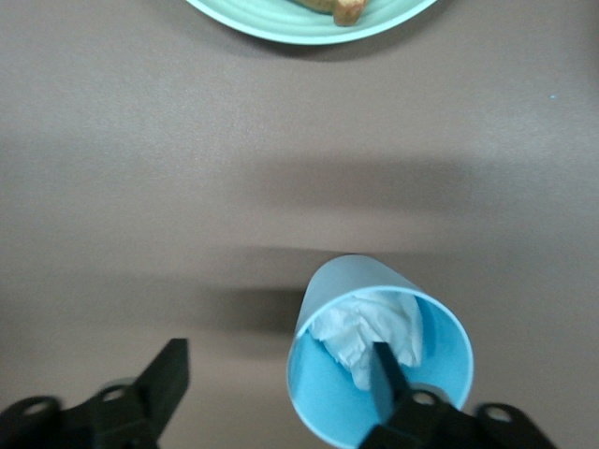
Query: Is the paler cup at pixel (341, 403) left or right of the robot hand?
Result: Right.
Query: To center the gripper's aim on the paler cup at pixel (341, 403), which vertical direction in the camera picture?
Result: Down.
